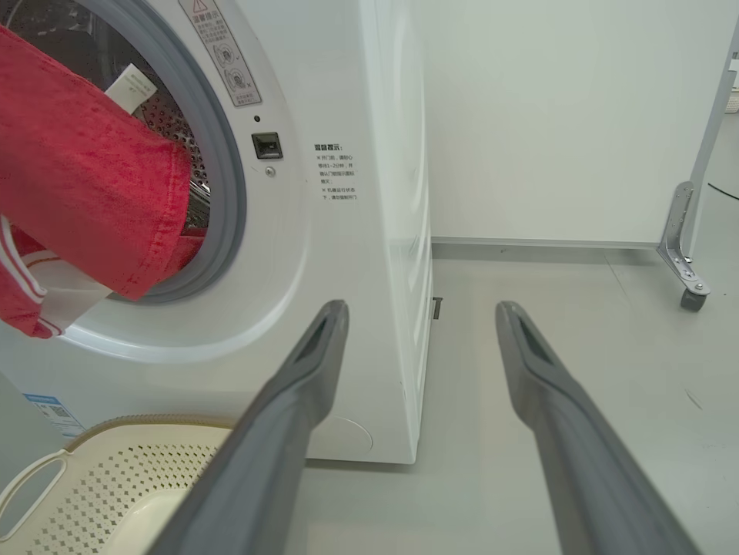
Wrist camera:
**Question:** Could you figure out which of the cloth near column 54, row 155 and the wheel near column 691, row 300 is farther away?
1: the cloth 2: the wheel
**Answer:** 2

**Question:** Camera distance of the surface at column 189, row 397?
1: 19 inches 2: 34 inches
**Answer:** 1

**Question:** Length of the straight line joining the cloth near column 54, row 155 and the surface at column 713, row 73?
1: 17 inches 2: 37 inches
**Answer:** 2

**Question:** How much farther from the camera is the surface at column 693, row 379 than the surface at column 281, row 476?
1: 21 inches 2: 10 inches
**Answer:** 1

**Question:** How far does the surface at column 724, row 68 lie from the point of view of this shot?
1: 72 inches 2: 41 inches 3: 23 inches 4: 13 inches
**Answer:** 3

**Question:** How far is the surface at column 189, row 397 located from the wheel near column 691, row 300?
1: 36 inches 2: 12 inches 3: 20 inches
**Answer:** 1

**Question:** Check if the surface at column 713, row 73 is closer to camera than the surface at column 328, row 338.
1: Yes 2: No
**Answer:** 2

